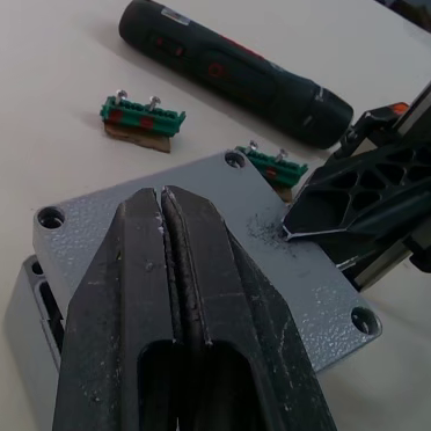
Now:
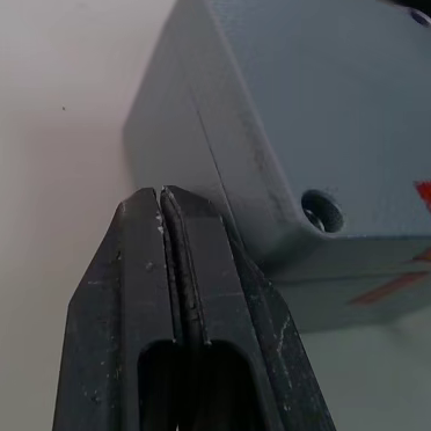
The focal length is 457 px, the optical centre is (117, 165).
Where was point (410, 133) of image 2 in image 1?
hidden
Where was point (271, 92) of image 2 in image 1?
hidden
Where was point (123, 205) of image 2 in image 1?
on the gripper
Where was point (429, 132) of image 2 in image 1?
hidden
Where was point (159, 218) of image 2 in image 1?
on the gripper
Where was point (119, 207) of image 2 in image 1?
on the gripper
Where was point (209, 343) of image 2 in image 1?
on the gripper
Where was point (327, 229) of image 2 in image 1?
on the gripper
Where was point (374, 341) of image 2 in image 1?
out of view
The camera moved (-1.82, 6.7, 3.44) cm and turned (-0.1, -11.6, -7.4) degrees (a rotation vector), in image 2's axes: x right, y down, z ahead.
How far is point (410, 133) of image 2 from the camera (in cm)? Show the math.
Match in image 1: hidden, so can't triangulate
Estimated depth ≈ 8.8 cm
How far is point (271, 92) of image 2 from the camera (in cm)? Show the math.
Match in image 1: hidden, so can't triangulate
Estimated depth ≈ 8.3 cm
